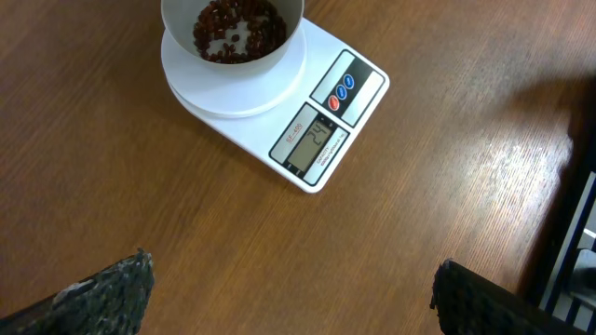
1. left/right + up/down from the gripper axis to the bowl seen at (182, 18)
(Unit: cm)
11 left, then 7 up
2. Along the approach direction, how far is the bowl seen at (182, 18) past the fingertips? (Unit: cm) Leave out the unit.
24
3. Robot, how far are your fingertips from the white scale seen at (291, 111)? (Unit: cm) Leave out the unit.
23
